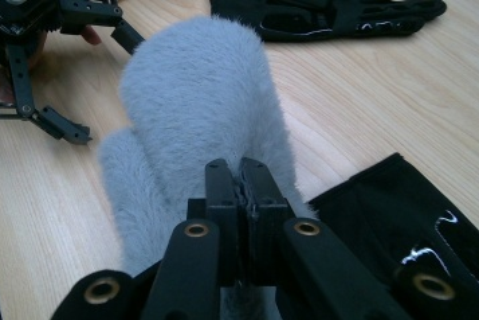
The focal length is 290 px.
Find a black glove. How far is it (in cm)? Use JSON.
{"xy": [287, 20], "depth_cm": 27.4}
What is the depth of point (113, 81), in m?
0.268
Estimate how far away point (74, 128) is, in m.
0.215
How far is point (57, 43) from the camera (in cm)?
29.6
